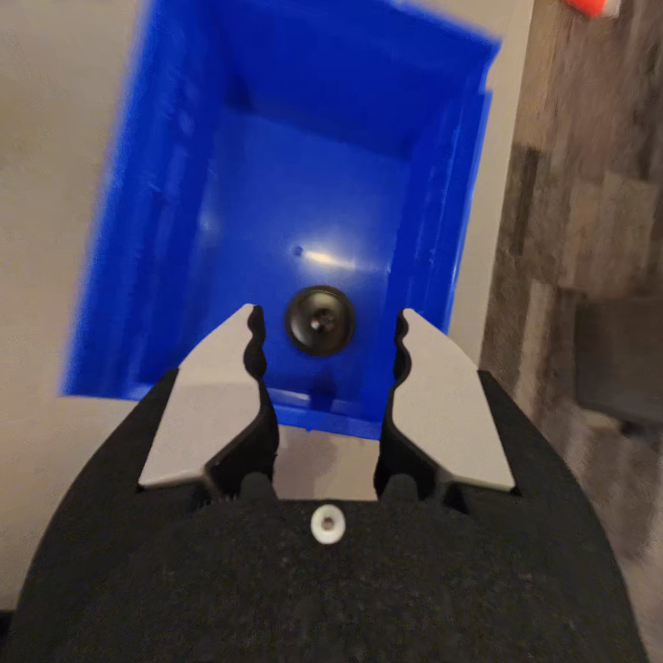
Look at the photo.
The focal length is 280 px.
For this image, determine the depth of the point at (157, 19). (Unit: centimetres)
15.8 centimetres
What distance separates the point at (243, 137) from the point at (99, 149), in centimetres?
12.4 centimetres
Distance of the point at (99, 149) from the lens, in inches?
9.6 inches
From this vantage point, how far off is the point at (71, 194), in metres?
0.240 metres
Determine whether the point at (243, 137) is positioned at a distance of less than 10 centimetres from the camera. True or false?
false
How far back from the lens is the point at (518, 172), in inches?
41.1 inches
